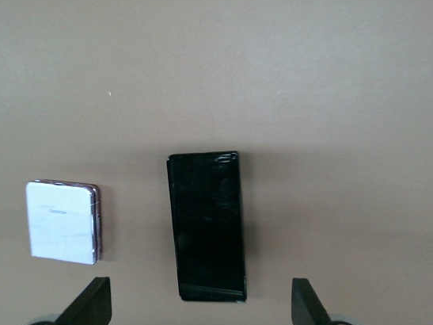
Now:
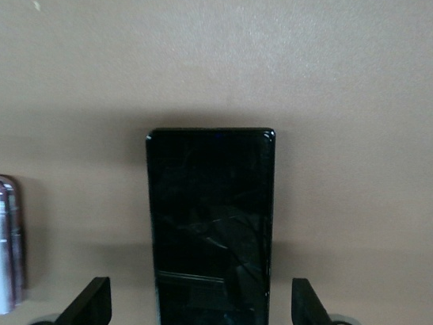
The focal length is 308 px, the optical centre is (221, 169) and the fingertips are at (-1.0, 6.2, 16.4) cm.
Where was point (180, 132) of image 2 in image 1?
[185, 156]
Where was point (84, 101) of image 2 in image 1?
[133, 141]
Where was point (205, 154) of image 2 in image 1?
[198, 167]
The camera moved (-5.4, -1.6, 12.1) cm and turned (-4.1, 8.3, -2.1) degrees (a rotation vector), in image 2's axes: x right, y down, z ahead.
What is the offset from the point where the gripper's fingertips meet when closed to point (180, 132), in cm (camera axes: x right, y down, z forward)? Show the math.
In image 1: (185, 156)
Lens distortion: small
Without the rotation = (185, 156) rotated by (4.1, -8.3, 2.1) degrees = (139, 131)
Shift in x = 139 - 180 = -41 px
Pixels from centre = 139 - 221 = -82 px
Depth = (focal length * move right - pixels from centre * move ahead) / shift = (308 * (-5.4) - (-82) * 12.1) / (-41) = (-1663.2 - (-992.2)) / (-41) = -671 / (-41) = 16.4 cm
Right of the camera = (x - centre x) * depth / focal length = (180 - 221) * 16.4 / 308 = -2.2 cm
Down from the camera = (y - centre y) * depth / focal length = (132 - 169) * 16.4 / 308 = -2.0 cm
From the fingertips = (right, down, depth) - fingertips = (-2.2, -2.0, 16.4) - (-1.0, 6.2, 16.4) = (-1.2, -8.2, 0.0) cm
If I closed now, would that point be between the fingertips? no
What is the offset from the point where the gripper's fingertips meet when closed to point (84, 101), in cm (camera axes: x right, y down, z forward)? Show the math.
In image 1: (133, 141)
Lens distortion: small
Without the rotation = (133, 141) rotated by (4.1, -8.3, 2.1) degrees = (83, 112)
Shift in y = 112 - 101 = 11 px
Pixels from centre = 112 - 169 = -57 px
Depth = (focal length * move down - pixels from centre * move ahead) / shift = (308 * (-1.6) - (-57) * 12.1) / 11 = (-492.8 - (-689.7)) / 11 = 196.9 / 11 = 17.9 cm
Right of the camera = (x - centre x) * depth / focal length = (84 - 221) * 17.9 / 308 = -8.0 cm
Down from the camera = (y - centre y) * depth / focal length = (101 - 169) * 17.9 / 308 = -4.0 cm
From the fingertips = (right, down, depth) - fingertips = (-8.0, -4.0, 17.9) - (-1.0, 6.2, 16.4) = (-7.0, -10.2, 1.5) cm
If I closed now, would that point be between the fingertips? no
